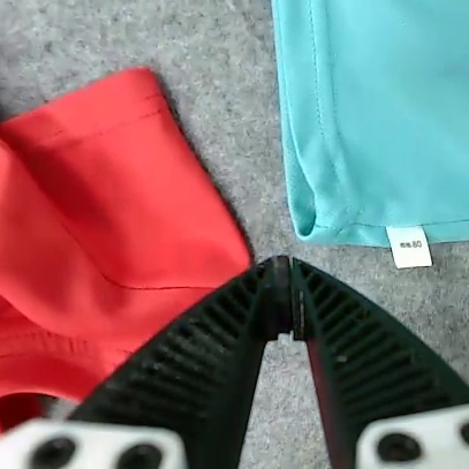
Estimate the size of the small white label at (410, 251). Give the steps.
Physical size ≈ 1.7 cm
Edge pixels: (405, 228), (414, 267)
Apparent size = √((414 - 405)² + (267 - 228)²) = 40 px
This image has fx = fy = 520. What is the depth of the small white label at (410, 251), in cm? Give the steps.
Distance from the camera = focal length · physical size / apparent size = 520 · 1.7 / 40 = 22.1 cm
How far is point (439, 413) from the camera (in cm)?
7.9
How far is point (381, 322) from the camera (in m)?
0.10
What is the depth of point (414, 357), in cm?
9.2
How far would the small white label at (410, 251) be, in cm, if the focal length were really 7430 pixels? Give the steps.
Distance from the camera = focal length · physical size / apparent size = 7430 · 1.7 / 40 = 315.8 cm
